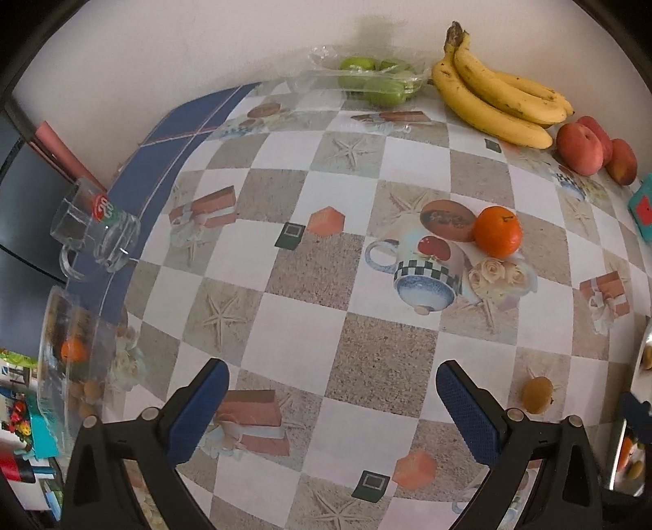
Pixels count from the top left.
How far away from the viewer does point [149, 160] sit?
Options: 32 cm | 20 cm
32 cm
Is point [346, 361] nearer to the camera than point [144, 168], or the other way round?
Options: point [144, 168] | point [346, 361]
point [346, 361]
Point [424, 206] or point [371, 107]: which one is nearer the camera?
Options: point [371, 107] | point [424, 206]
point [424, 206]
